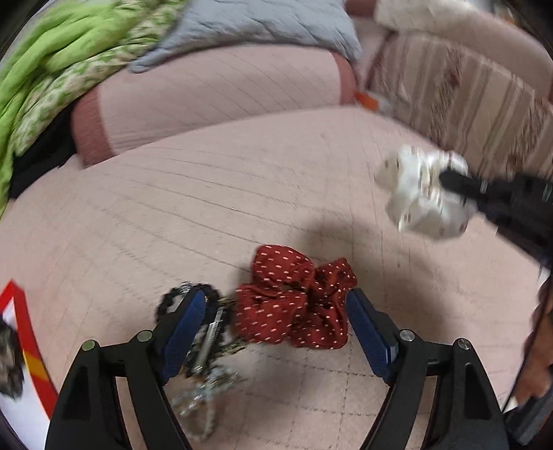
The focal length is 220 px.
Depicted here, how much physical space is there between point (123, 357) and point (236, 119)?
1.678 feet

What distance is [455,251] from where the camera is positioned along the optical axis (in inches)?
8.79

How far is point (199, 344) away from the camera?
0.448 ft

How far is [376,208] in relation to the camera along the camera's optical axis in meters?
0.268

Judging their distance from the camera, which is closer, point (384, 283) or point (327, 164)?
point (384, 283)

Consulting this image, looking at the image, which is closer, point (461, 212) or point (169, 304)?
point (461, 212)

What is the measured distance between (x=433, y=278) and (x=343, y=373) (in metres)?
0.151

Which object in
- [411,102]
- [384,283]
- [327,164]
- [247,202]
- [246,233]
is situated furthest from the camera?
[411,102]

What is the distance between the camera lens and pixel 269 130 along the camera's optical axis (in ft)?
1.333

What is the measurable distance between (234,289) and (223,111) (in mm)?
417

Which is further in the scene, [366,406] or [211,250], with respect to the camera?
[211,250]

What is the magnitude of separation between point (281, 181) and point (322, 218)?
82mm

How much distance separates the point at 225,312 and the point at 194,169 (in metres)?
0.228

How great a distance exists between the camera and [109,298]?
0.521 feet

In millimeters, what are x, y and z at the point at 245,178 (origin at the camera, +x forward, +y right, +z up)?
(291, -43, 63)

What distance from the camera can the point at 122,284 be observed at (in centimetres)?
17.2

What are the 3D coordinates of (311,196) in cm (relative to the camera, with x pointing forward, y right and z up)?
(27.4, 4.4, 3.7)

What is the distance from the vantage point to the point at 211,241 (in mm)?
217

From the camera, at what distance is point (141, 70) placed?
1.014 ft

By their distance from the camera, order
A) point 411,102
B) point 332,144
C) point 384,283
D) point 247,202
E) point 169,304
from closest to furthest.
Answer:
point 169,304 → point 384,283 → point 247,202 → point 332,144 → point 411,102

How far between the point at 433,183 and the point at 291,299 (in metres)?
0.130

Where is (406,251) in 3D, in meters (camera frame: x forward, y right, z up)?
(0.222, 0.153, -0.030)

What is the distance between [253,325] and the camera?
142mm
